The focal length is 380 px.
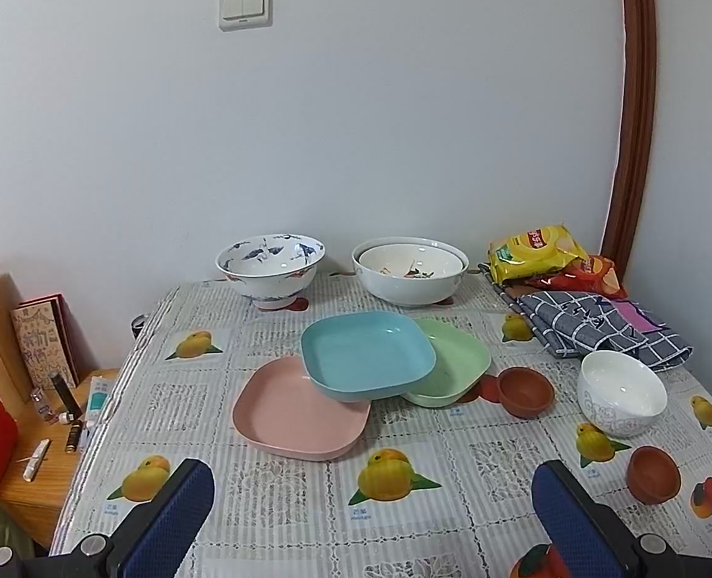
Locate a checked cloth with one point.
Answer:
(597, 326)

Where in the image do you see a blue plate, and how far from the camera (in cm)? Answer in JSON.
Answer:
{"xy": [368, 354], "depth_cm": 44.1}

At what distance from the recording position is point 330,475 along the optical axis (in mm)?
328

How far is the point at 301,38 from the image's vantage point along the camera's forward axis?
56.0 centimetres

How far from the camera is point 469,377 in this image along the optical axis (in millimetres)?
449

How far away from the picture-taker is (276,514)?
286 millimetres

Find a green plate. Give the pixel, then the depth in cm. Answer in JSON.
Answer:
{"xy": [451, 369], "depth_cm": 46.7}

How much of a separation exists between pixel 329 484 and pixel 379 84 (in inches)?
24.61

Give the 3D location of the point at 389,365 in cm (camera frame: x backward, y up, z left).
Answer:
(-42.1, -8.6, -3.8)

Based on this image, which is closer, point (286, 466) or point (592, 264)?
point (286, 466)

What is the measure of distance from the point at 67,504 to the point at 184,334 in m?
0.317

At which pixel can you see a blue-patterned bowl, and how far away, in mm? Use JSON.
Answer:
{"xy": [270, 264], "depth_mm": 684}

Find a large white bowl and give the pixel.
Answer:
[410, 270]

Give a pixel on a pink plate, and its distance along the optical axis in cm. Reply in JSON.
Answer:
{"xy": [299, 410], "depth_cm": 39.9}

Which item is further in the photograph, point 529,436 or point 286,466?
point 529,436

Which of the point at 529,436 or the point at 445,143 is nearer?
the point at 529,436

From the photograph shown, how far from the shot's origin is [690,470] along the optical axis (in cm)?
28.4

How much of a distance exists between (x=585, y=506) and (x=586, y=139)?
85.1 centimetres

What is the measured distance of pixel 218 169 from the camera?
64.3cm

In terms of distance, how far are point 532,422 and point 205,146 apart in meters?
0.670

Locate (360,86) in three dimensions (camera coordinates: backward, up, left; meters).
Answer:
(-0.613, 0.363, -0.004)

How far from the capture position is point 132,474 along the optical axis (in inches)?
12.32

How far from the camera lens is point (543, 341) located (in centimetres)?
51.7
